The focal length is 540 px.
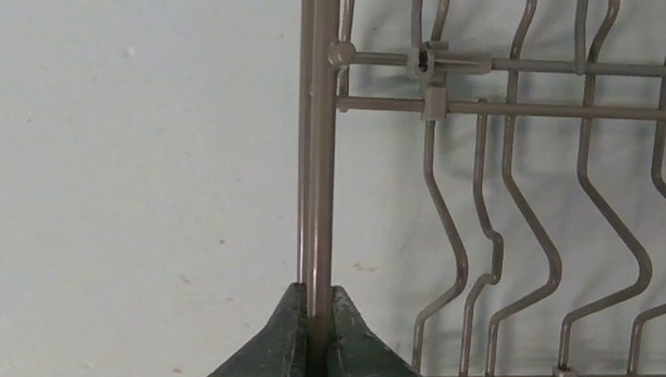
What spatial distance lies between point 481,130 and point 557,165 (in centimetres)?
3.2

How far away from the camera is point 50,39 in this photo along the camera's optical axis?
188 mm

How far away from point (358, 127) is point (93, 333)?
4.91 inches

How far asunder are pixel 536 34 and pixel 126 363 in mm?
194

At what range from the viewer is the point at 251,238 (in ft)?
0.65

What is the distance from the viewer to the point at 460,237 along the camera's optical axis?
20.4 cm

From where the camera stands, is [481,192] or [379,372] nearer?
[379,372]

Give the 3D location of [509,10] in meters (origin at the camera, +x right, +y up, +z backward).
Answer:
(0.062, 0.062, -0.197)

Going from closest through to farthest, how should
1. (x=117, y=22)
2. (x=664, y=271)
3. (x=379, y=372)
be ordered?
(x=379, y=372) < (x=117, y=22) < (x=664, y=271)

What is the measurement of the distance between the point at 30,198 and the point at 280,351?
143 millimetres

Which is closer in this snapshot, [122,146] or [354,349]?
[354,349]

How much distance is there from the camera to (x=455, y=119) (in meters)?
0.20

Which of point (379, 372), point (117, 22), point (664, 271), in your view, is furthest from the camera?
point (664, 271)

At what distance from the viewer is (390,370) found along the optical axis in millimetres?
86

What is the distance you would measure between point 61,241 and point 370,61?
0.13 m

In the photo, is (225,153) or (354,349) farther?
(225,153)

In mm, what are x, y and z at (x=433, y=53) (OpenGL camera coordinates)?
(34, 46, -191)

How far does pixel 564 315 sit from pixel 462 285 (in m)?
0.04

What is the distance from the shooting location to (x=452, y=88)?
7.81 inches

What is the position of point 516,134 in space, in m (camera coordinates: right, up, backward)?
(0.067, 0.019, -0.201)

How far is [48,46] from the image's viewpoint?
18.8 centimetres

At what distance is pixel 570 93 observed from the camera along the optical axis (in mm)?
202

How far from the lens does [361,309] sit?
0.670 ft
